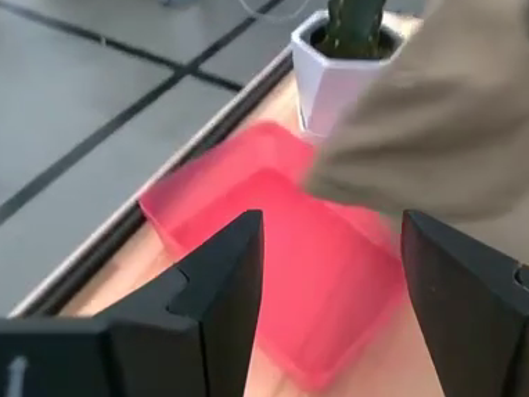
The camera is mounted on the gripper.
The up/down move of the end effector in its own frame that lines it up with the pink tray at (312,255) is 22 cm down.
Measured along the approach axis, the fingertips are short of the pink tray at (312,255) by 33 cm.
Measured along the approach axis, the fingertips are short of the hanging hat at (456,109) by 11 cm.
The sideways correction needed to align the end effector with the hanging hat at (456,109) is 7 cm right.
